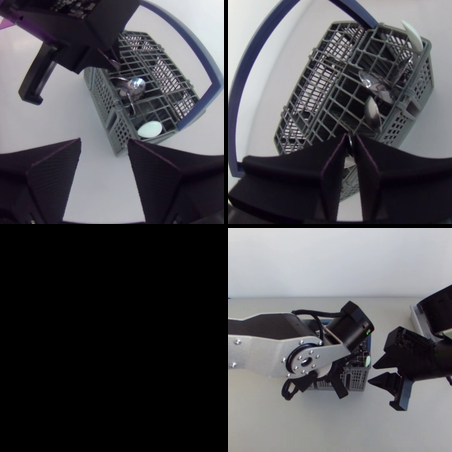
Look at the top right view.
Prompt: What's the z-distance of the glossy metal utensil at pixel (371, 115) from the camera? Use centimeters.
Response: It's roughly 11.2 centimeters from the lens.

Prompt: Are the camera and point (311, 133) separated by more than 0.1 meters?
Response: yep

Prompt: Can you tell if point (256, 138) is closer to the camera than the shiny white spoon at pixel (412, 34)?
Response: nope

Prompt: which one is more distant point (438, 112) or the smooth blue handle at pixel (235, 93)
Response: Point (438, 112) is more distant.

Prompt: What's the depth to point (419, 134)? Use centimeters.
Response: Close to 19.3 centimeters.

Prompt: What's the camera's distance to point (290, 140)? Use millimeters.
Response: Close to 200 millimeters.

